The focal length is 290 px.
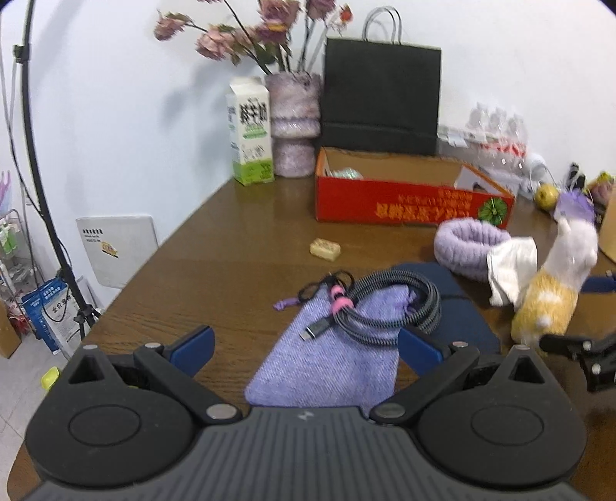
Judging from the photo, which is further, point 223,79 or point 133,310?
point 223,79

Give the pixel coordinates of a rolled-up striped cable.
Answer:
(389,308)

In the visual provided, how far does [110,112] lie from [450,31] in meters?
1.004

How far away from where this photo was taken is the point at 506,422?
45 mm

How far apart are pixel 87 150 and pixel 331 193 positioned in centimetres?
90.6

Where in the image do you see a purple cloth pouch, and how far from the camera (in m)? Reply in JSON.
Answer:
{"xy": [327, 354], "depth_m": 0.214}

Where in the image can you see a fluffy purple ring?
[466,242]

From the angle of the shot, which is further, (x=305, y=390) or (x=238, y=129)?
(x=238, y=129)

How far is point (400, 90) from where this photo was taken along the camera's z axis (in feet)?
1.654

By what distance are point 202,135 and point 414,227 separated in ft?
1.987

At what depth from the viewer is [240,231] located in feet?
1.329

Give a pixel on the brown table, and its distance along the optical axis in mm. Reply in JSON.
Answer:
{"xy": [216, 246], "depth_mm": 367}

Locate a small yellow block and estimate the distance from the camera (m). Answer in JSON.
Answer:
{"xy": [325, 248], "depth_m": 0.338}

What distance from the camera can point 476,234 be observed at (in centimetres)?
28.9

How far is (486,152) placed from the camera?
58.7cm

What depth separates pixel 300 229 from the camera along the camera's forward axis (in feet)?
1.334

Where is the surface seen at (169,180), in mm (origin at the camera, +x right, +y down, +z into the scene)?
(-413, -231, 776)

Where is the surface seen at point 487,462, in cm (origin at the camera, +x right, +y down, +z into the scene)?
(3.5, 3.9, 3.6)

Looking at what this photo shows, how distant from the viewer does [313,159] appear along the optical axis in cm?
62.9

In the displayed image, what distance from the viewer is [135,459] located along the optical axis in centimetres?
3.7

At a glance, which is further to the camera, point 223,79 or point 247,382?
point 223,79

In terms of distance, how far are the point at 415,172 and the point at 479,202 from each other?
8.95 inches
